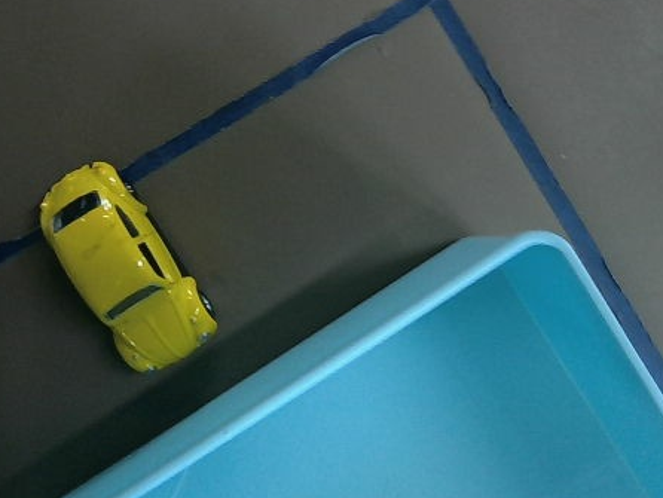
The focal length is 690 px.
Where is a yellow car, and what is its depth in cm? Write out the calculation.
Position in the image: (101, 234)
Edges: (65, 177), (184, 357)
Apparent size = √((184 - 65)² + (357 - 177)²) = 216 px
Actual size ≈ 10.4 cm
Depth = focal length · actual size / apparent size = 690 · 10.4 / 216 = 33.2 cm
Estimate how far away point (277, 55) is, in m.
0.35
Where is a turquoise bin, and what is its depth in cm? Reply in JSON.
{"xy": [479, 415], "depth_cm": 35.8}
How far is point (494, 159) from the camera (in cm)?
35.7
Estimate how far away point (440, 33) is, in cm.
35.5
